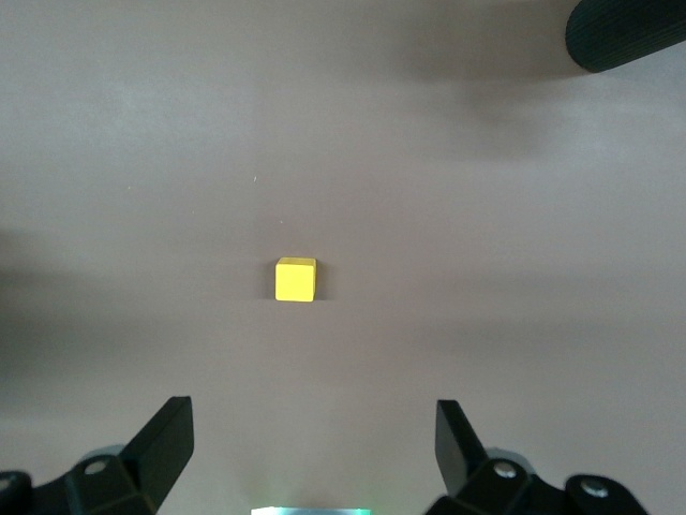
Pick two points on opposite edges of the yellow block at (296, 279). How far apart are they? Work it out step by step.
Actual span ≈ 5.2 cm
Edges: (276, 279), (315, 279)
Apparent span = 315 - 276 = 39 px
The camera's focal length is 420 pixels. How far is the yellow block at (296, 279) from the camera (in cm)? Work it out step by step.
Depth = focal length · actual span / apparent span = 420 · 5.2 / 39 = 56.0 cm
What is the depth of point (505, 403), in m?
0.628
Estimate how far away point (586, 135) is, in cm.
55.2
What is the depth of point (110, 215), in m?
0.569
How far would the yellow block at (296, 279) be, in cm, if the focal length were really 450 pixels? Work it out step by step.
Depth = focal length · actual span / apparent span = 450 · 5.2 / 39 = 60.0 cm
